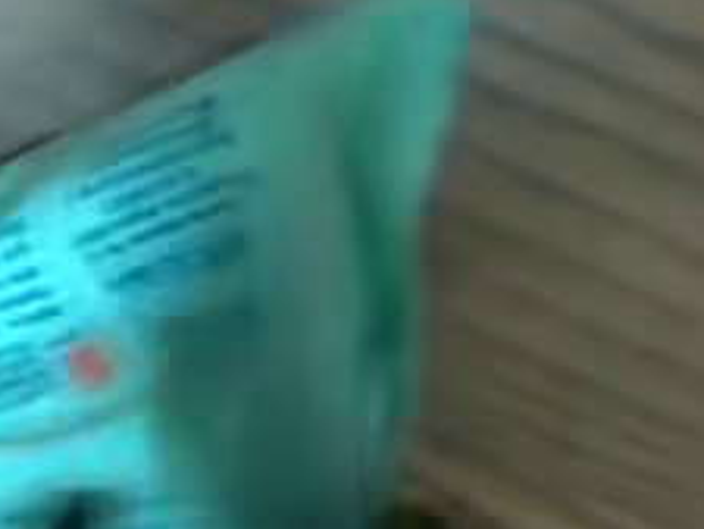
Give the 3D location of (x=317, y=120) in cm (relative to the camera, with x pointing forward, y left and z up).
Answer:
(15.6, 0.6, 2.2)

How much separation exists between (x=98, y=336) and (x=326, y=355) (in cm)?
3.6

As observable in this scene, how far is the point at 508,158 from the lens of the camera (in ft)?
0.54

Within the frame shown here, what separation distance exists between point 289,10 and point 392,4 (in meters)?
0.02

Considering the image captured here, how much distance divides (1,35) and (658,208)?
10.8 cm

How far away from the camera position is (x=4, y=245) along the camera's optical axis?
0.15m

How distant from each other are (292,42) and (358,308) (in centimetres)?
4.4

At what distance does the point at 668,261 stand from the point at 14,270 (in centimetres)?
10.5

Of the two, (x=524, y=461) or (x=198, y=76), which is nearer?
(x=198, y=76)

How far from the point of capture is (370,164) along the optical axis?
161mm

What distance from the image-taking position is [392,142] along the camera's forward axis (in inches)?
6.32

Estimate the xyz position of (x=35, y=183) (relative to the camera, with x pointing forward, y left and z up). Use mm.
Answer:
(152, 49, 12)

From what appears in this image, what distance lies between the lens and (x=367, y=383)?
16.9 centimetres

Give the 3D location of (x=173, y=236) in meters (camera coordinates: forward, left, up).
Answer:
(0.155, 0.028, 0.004)

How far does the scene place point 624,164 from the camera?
16.6 cm

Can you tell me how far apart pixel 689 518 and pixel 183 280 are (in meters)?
0.10

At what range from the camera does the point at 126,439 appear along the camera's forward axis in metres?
0.16

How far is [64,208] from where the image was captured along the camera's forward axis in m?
0.15

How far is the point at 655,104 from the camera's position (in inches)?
6.46
